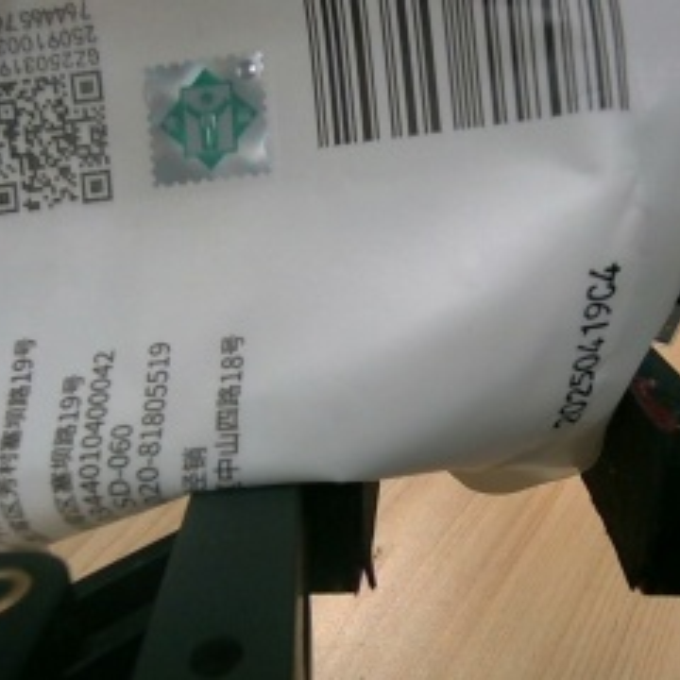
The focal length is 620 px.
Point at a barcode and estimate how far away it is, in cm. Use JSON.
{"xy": [429, 66], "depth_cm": 5.7}
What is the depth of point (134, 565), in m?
0.064
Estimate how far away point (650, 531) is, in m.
0.071
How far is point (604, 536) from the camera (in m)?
0.226
